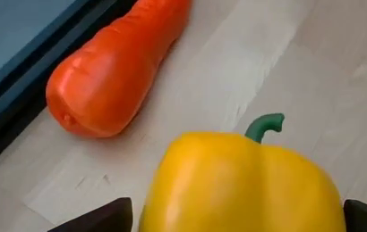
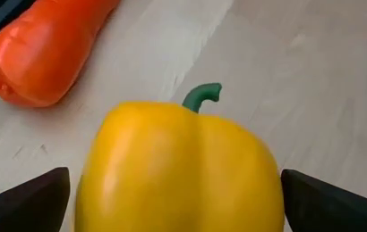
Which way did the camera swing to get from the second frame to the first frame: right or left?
left
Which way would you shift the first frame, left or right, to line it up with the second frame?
left
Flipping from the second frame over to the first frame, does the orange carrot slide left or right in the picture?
right
